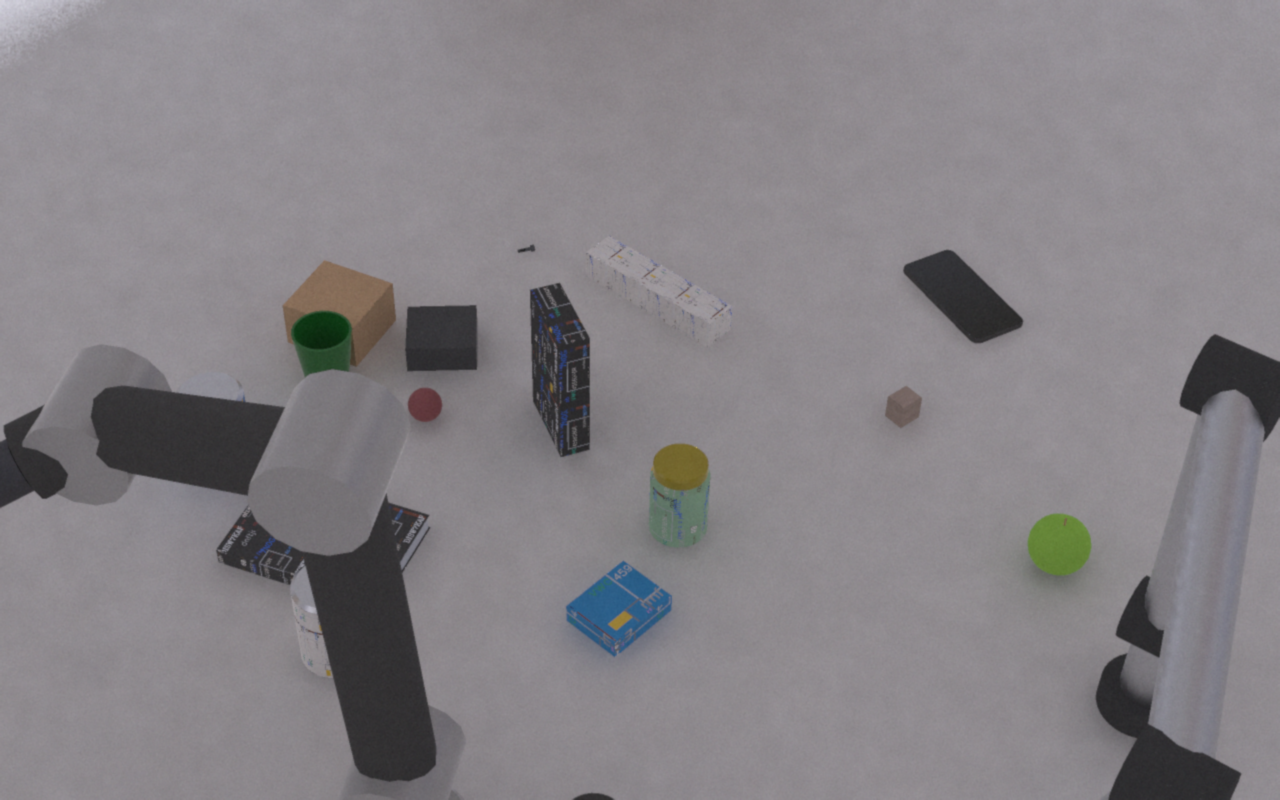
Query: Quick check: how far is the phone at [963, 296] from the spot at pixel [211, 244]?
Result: 0.95 meters
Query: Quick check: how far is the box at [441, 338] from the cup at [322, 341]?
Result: 0.14 meters
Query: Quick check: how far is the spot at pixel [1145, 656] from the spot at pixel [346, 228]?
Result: 1.15 meters
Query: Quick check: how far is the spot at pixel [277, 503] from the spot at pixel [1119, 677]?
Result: 0.93 meters
